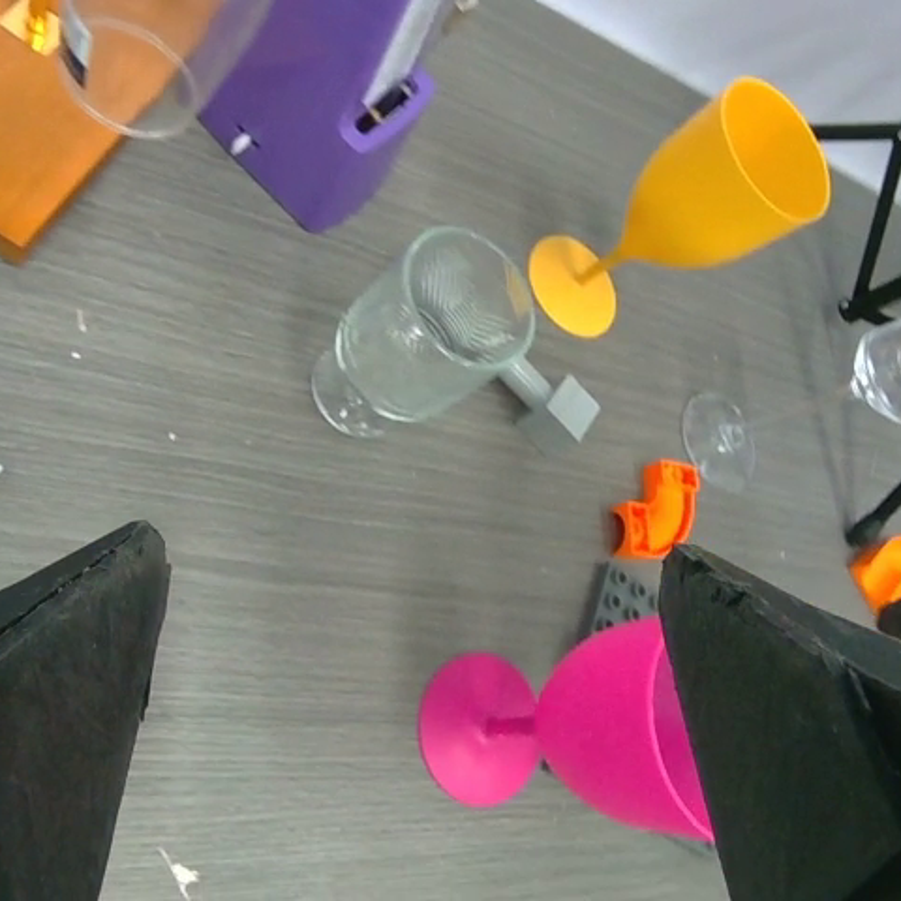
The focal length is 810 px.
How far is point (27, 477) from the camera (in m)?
0.34
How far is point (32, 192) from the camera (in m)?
0.36
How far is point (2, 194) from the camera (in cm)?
35.2
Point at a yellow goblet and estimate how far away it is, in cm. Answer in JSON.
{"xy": [734, 183], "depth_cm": 40.0}
